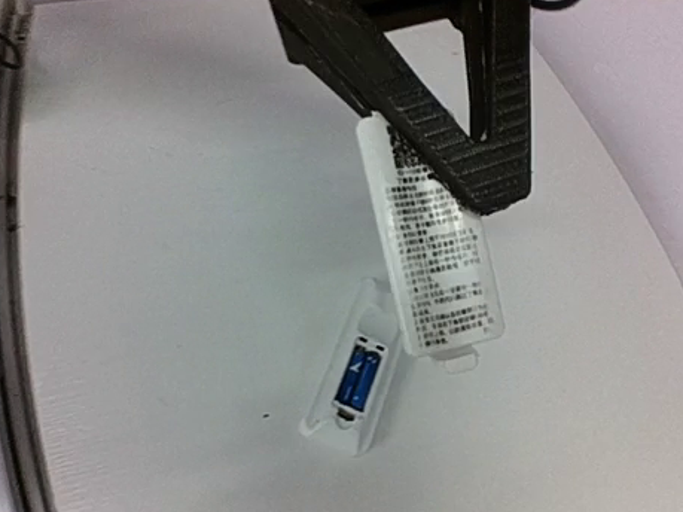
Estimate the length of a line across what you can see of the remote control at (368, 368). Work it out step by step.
True span ≈ 4.6 cm
Edges: (332, 353), (392, 379)
Span in pixels = sqrt((392 - 332)^2 + (379 - 353)^2) = 65 px
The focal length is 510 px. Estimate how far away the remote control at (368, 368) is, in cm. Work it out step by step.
Distance = focal length * true span / span in pixels = 510 * 4.6 / 65 = 36.1 cm
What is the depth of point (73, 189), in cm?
34.8
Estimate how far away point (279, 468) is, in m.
0.318
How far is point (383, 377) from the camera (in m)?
0.354
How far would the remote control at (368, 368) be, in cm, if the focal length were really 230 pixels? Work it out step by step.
Distance = focal length * true span / span in pixels = 230 * 4.6 / 65 = 16.3 cm
